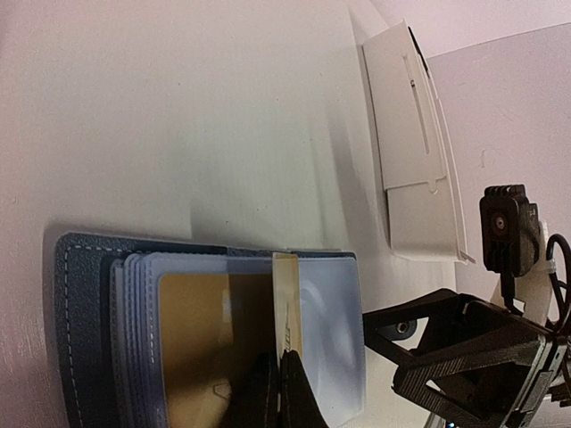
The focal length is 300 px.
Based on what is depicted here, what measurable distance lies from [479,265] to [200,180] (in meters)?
0.737

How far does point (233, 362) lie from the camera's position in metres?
0.087

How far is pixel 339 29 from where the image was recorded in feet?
0.873

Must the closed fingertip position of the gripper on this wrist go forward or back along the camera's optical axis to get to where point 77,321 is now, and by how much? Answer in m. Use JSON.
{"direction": "back", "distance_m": 0.030}

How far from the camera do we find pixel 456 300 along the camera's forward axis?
0.179m

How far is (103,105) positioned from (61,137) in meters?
0.019

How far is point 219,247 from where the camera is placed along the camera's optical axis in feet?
0.369

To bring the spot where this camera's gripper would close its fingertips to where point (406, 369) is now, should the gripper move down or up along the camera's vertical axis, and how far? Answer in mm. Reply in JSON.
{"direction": "down", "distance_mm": 19}

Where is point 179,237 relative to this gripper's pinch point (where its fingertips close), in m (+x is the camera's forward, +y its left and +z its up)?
(0.006, 0.033, 0.043)

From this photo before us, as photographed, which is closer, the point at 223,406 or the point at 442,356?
the point at 223,406

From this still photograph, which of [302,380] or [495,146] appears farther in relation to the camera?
[495,146]

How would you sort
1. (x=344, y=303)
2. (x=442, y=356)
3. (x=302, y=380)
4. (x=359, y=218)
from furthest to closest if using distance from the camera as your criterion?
1. (x=359, y=218)
2. (x=344, y=303)
3. (x=442, y=356)
4. (x=302, y=380)

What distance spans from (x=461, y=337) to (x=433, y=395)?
0.079 metres

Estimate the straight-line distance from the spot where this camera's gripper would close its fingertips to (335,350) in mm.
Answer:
55

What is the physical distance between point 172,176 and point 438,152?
0.724 feet

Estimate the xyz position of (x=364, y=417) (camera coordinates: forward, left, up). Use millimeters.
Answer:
(183, -65, -155)

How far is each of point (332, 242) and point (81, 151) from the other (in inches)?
5.55

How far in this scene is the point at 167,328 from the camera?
0.075m

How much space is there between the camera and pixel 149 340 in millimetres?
71

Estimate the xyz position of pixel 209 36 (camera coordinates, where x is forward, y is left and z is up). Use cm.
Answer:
(12.4, 3.2, 8.1)

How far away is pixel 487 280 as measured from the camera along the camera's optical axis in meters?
0.600

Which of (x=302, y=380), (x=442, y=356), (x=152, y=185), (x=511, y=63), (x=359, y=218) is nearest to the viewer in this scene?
(x=302, y=380)

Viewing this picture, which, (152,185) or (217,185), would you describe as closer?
(152,185)

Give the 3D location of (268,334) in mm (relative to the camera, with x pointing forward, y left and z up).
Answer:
(99, 3, -44)

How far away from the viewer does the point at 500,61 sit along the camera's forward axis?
0.571 metres

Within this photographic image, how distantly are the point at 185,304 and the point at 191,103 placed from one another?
7.5 cm

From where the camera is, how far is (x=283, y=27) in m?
0.179
